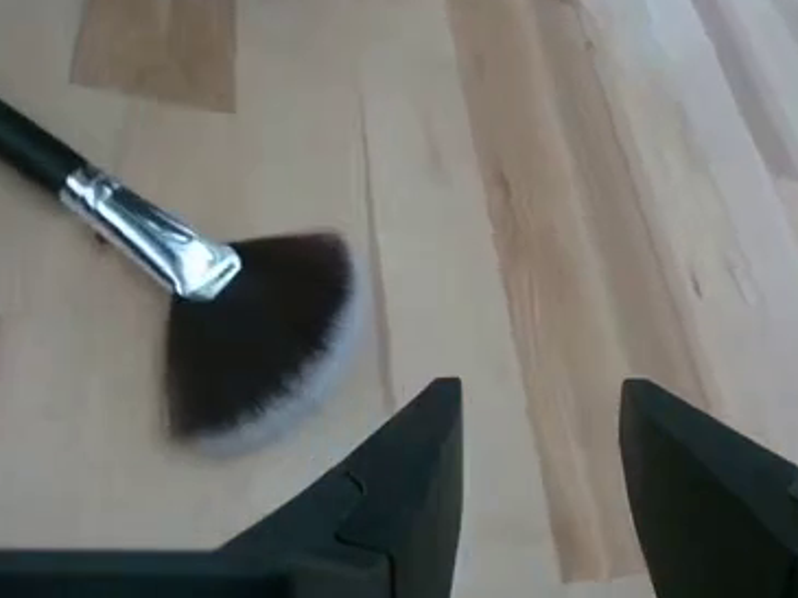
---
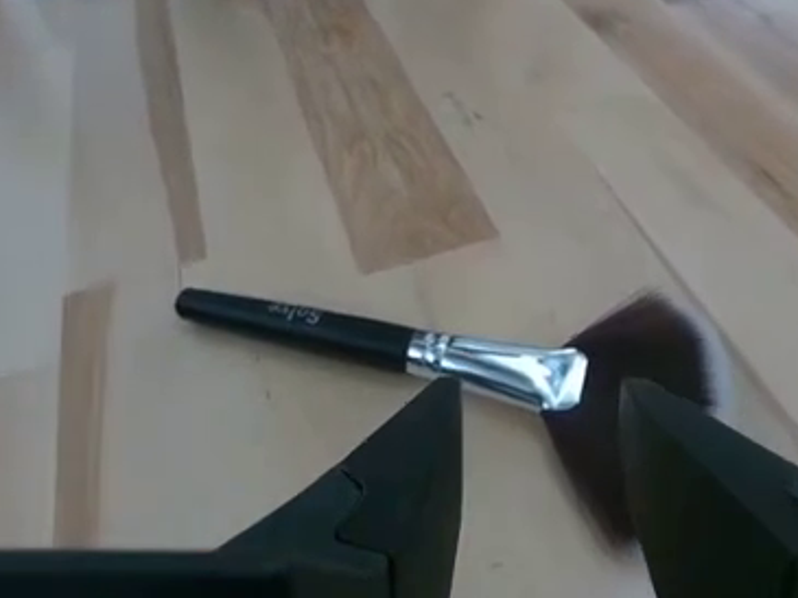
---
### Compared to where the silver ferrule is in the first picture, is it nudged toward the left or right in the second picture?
Right

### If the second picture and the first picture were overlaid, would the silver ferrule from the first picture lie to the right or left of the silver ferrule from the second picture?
Left

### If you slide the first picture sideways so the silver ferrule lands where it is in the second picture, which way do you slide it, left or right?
Right

